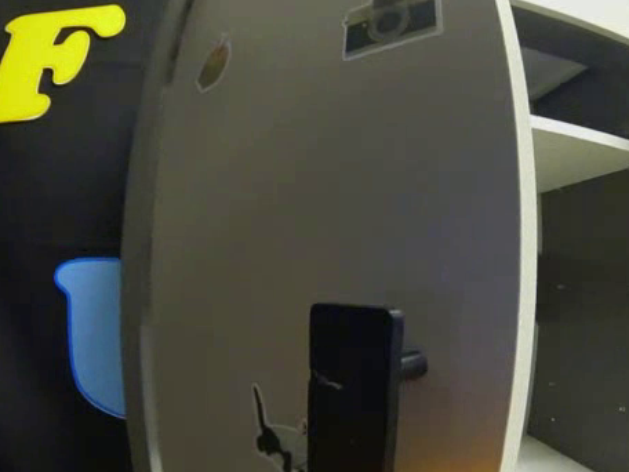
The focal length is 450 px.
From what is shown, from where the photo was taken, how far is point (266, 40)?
217mm

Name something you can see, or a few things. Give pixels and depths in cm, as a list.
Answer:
- dark upright handle (353, 417): 10.0 cm

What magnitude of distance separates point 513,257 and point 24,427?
840 mm

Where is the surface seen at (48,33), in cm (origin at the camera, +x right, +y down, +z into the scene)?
(-53.2, -48.6, 68.6)

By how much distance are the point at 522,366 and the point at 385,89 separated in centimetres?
11.7

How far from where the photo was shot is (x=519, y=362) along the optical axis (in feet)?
0.36

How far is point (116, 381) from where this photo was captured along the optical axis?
63.4 cm

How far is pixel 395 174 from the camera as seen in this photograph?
0.480ft

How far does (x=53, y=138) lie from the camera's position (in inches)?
26.45

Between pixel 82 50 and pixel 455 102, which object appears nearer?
pixel 455 102

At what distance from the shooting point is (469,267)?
123mm

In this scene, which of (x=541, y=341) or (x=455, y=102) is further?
(x=541, y=341)

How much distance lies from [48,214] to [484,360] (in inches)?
29.25

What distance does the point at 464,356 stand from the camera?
119mm

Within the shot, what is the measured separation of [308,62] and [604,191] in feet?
1.58

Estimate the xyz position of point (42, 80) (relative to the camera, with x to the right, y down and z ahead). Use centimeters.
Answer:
(-51.2, -35.4, 67.6)

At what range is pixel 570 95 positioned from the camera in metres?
0.54

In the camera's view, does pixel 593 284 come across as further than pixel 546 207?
No
